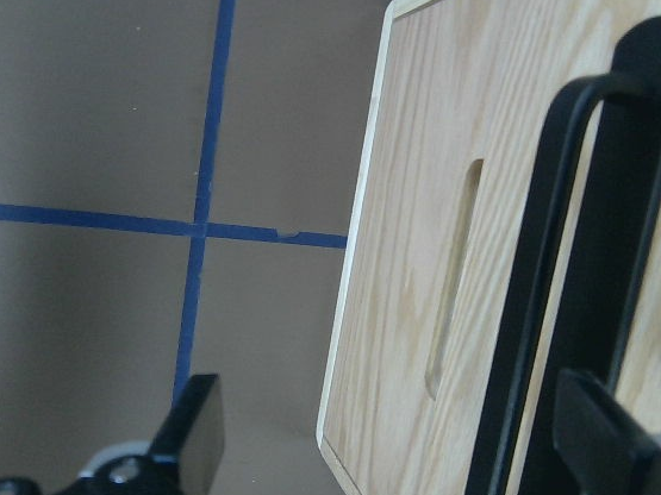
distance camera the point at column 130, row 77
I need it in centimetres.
35.5 cm
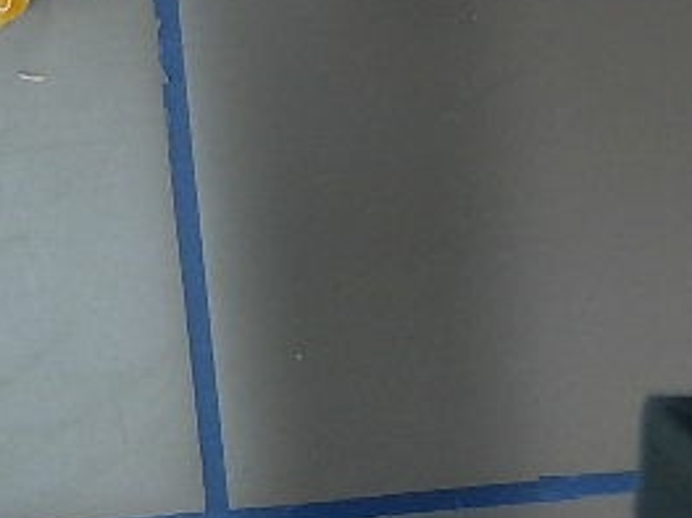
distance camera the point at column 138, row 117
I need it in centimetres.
49.6 cm
